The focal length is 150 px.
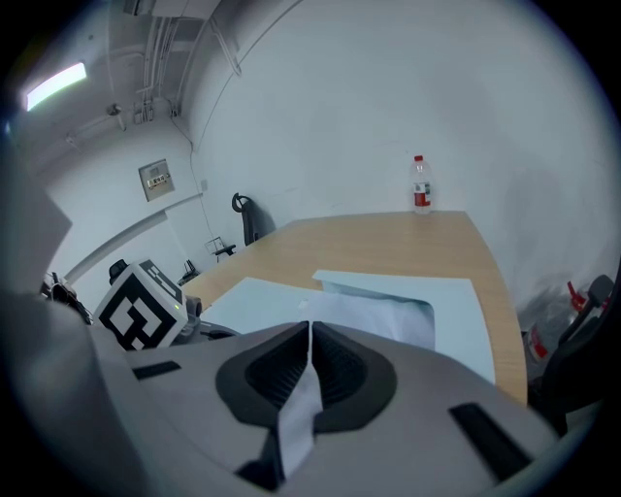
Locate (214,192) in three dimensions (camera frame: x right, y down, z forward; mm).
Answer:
(-1329, -769, 1712)

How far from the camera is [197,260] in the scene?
6.291 ft

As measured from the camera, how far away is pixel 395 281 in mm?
189

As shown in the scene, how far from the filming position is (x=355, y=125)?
1.718 ft

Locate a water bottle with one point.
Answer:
(419, 185)

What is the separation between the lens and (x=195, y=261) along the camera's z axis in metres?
1.90

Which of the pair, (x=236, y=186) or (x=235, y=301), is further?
(x=236, y=186)

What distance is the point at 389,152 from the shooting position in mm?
512

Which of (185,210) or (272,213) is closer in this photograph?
(272,213)

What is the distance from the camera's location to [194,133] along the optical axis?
1.38 metres

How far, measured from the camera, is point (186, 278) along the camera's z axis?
174.1 centimetres

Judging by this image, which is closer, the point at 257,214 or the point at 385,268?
the point at 385,268

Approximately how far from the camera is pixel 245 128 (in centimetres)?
88.3

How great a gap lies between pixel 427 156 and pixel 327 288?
0.63 meters

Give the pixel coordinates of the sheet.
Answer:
(309, 364)

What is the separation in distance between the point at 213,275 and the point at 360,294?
60.3 cm

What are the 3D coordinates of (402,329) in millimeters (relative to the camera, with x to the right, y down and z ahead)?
(126, 113, 171)

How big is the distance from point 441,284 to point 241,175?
150.9cm

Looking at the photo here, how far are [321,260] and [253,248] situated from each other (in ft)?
1.46
